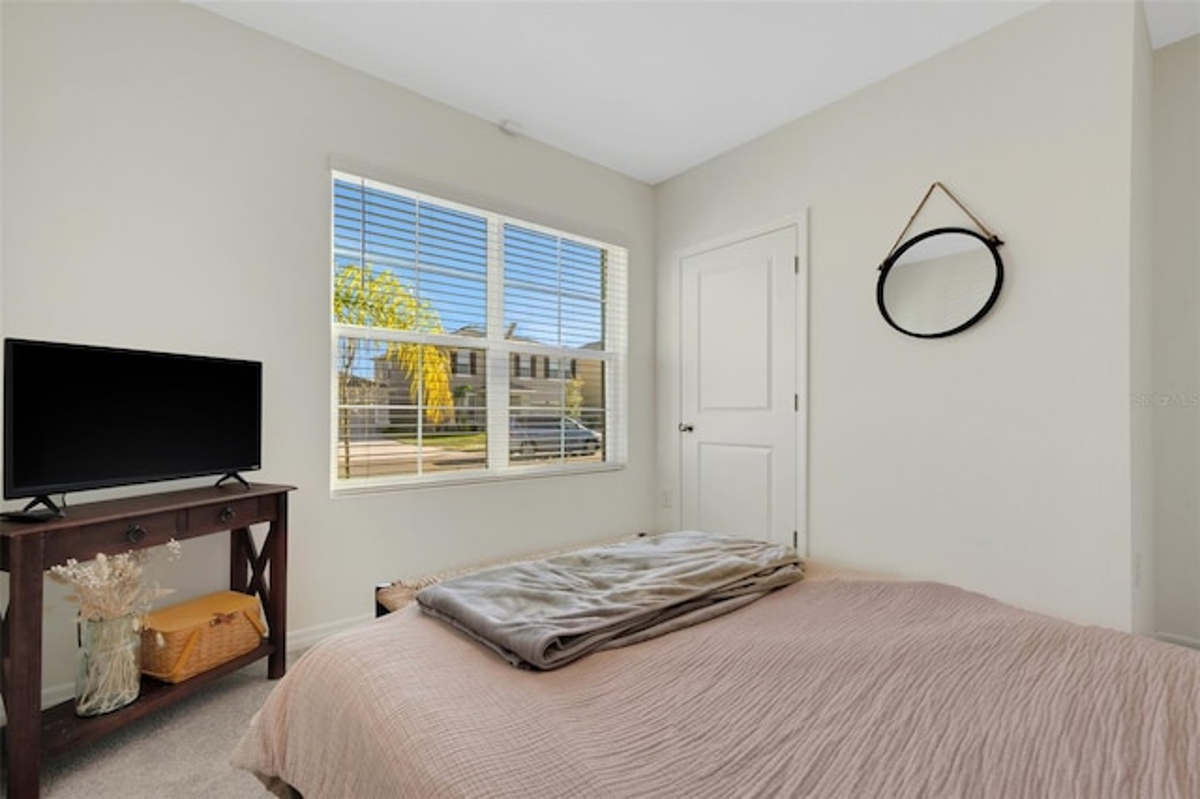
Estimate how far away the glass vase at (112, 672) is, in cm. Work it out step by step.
Endpoints: (108, 620), (108, 713)
Real size: about 28.3 cm
Size in pixels = 713 - 620 = 93 px
Focal length: about 560 px
Depth = focal length * real size / size in pixels = 560 * 28.3 / 93 = 170.4 cm
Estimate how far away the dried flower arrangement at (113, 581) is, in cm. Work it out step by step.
Endpoints: (46, 575), (180, 551)
Real size: about 40.9 cm
Size in pixels = sqrt((180 - 46)^2 + (575 - 551)^2) = 136 px
Depth = focal length * real size / size in pixels = 560 * 40.9 / 136 = 168.4 cm
